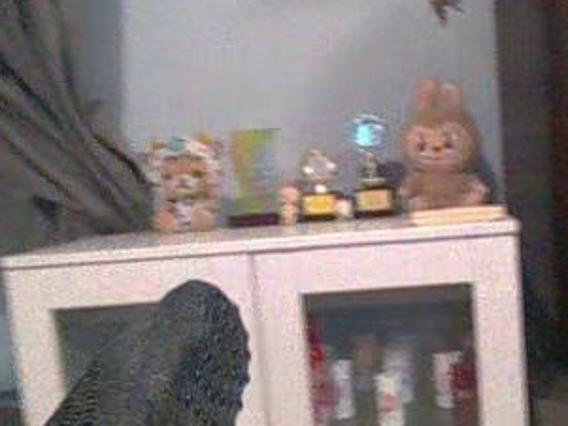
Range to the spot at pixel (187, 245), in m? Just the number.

1.04

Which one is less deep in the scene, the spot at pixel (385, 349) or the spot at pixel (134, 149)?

spot at pixel (385, 349)

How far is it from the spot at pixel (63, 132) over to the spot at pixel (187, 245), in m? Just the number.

0.43

